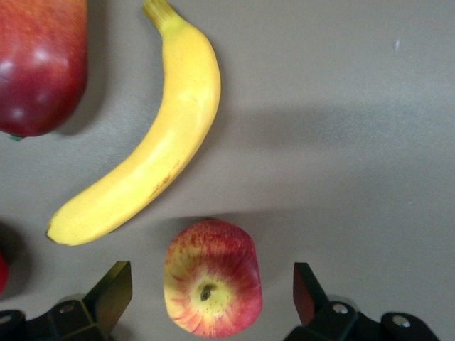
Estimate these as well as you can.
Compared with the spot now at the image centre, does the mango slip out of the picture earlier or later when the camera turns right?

Earlier

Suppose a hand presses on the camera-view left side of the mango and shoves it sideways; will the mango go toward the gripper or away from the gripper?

Toward the gripper

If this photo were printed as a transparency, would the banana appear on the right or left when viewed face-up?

Left

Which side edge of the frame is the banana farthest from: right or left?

Right

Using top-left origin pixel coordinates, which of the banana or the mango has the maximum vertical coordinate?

The banana

